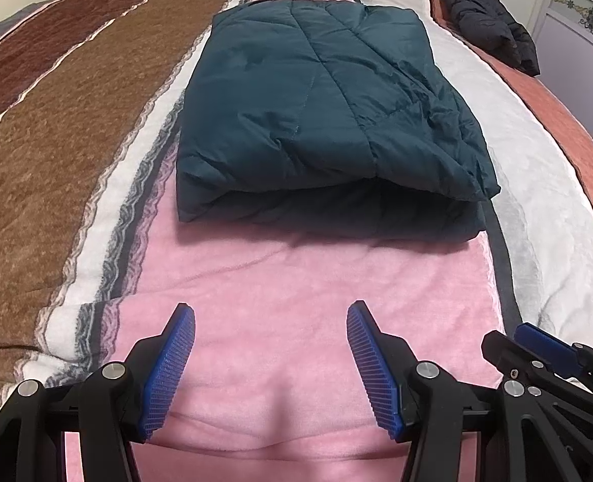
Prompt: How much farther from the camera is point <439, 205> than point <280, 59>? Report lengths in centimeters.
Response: 3.8cm.

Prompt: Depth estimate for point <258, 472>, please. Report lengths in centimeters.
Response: 17.4cm.

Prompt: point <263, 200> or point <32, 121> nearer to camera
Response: Point <263, 200>.

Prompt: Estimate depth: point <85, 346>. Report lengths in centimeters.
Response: 18.3cm.

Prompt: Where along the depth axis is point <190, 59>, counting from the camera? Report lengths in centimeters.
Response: 41.8cm.

